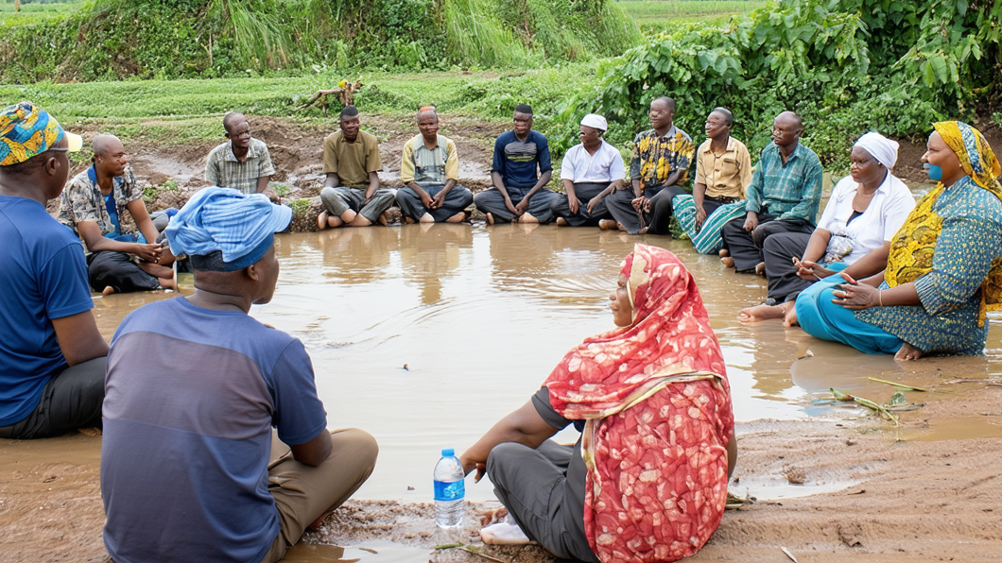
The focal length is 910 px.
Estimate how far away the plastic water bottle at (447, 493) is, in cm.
332.4
